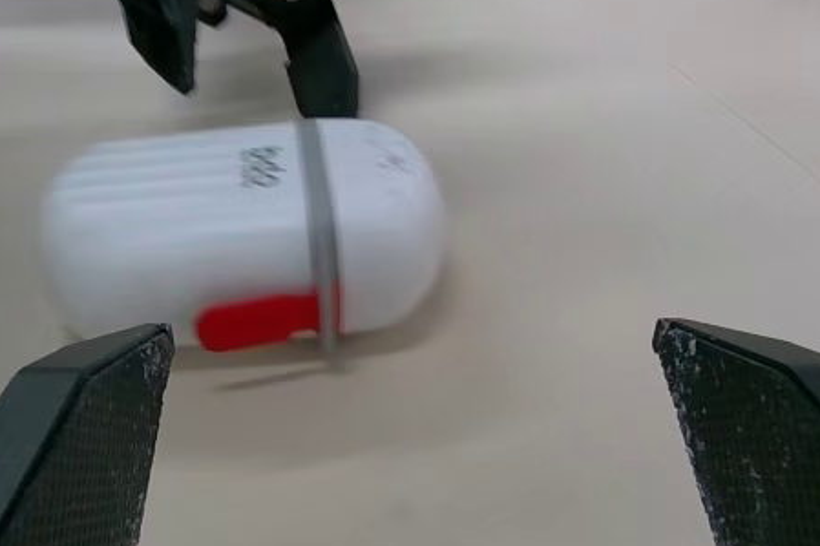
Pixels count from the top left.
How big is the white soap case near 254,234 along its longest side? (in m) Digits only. 0.103
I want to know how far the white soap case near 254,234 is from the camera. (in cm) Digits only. 17.7
